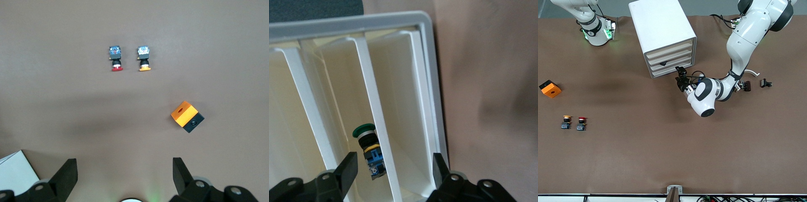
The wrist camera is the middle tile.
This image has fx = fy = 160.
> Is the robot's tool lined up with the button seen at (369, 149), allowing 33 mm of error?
no
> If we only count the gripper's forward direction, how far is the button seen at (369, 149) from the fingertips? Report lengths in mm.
72 mm
